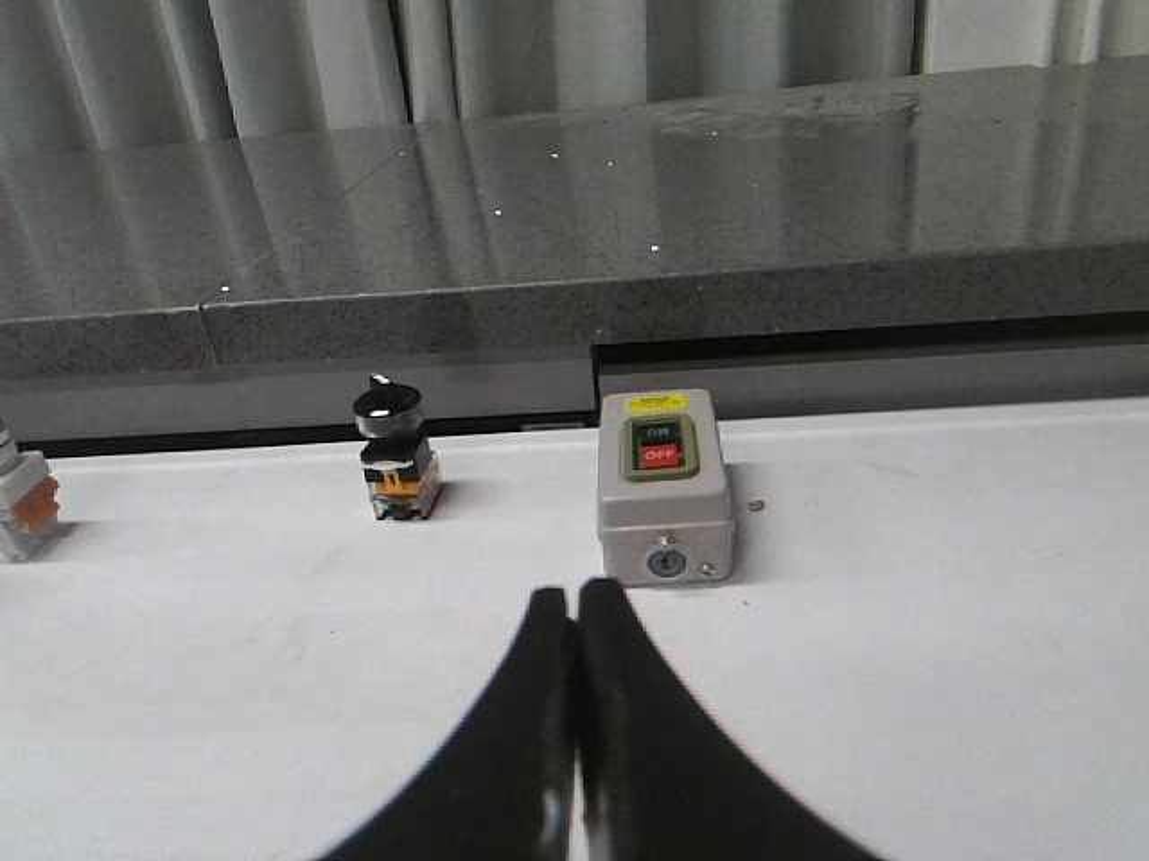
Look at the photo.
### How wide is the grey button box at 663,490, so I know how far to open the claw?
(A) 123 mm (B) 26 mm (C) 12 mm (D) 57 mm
(D) 57 mm

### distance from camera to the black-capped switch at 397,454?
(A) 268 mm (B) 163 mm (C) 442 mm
(C) 442 mm

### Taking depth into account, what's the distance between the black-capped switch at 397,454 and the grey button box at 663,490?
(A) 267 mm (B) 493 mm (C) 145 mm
(C) 145 mm

